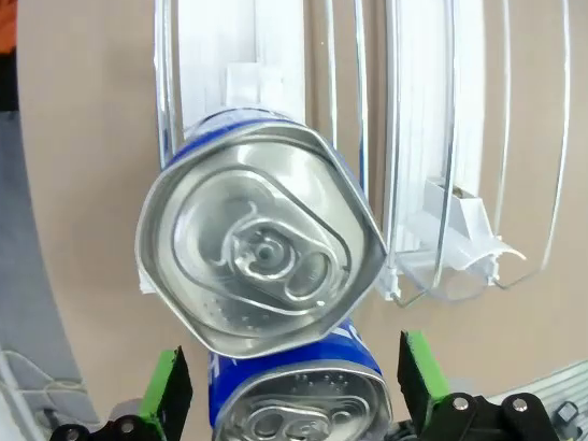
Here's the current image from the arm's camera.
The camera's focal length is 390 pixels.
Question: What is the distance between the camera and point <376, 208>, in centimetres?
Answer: 23.3 cm

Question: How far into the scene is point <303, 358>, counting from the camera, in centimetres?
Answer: 9.5 cm

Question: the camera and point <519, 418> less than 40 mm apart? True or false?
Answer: false

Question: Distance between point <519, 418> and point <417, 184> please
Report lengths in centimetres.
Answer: 16.3 cm

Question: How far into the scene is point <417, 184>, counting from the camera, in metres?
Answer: 0.228 m

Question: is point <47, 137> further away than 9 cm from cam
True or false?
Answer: true

